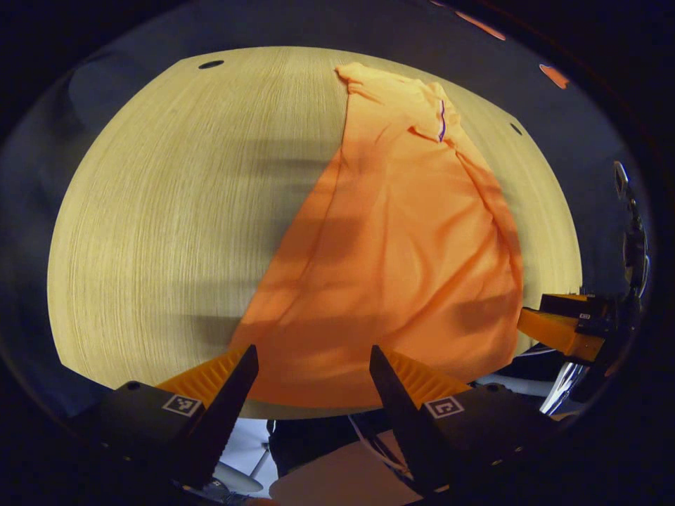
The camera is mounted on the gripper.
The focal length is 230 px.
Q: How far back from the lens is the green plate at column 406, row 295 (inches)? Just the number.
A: Not in the image.
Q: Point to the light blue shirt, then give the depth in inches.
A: No light blue shirt visible.
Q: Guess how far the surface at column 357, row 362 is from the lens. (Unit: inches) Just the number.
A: 6.8
